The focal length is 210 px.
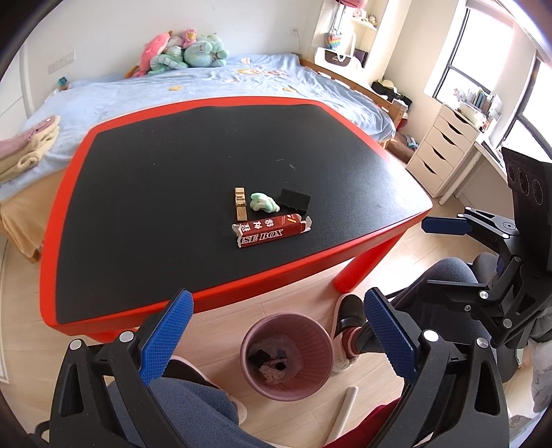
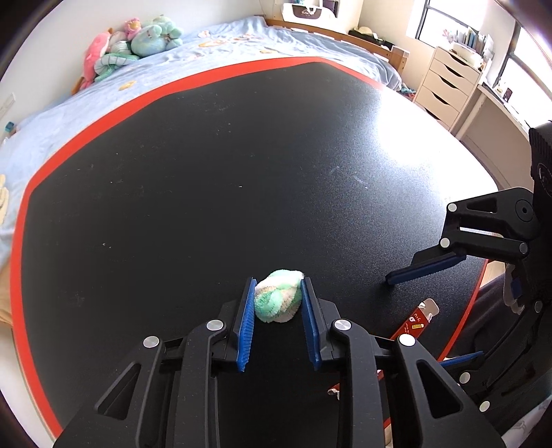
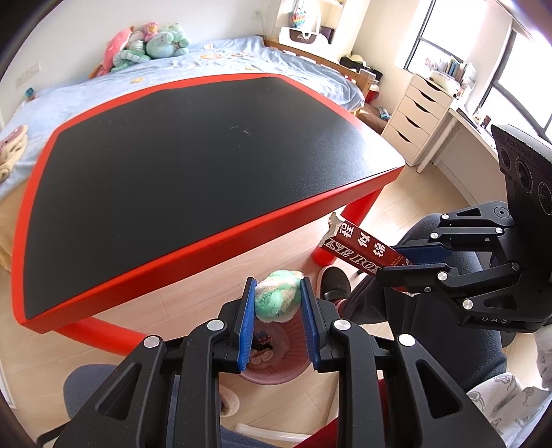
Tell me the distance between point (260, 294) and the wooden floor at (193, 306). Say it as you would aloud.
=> Fifty-seven centimetres
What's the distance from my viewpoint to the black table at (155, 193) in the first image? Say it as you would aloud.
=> Twenty-six centimetres
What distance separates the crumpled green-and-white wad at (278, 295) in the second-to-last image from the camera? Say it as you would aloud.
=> Eleven centimetres
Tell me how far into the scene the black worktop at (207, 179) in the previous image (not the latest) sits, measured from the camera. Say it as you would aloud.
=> Seventeen centimetres
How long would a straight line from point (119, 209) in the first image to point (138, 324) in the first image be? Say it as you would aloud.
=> Sixteen centimetres
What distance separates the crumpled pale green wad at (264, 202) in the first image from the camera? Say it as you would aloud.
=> Twenty-six centimetres
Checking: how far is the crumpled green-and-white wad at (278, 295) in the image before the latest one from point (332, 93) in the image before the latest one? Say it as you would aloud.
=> Thirty-one centimetres
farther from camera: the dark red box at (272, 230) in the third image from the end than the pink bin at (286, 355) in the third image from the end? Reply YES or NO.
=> NO
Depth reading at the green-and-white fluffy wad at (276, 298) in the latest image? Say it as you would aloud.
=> Eleven centimetres
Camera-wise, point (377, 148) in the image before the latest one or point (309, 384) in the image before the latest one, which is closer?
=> Point (309, 384) in the image before the latest one
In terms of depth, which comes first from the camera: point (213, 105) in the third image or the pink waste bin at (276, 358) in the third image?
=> Point (213, 105) in the third image
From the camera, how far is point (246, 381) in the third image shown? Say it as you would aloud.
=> Forty-nine centimetres
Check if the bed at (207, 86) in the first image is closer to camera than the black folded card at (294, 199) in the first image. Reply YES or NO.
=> NO
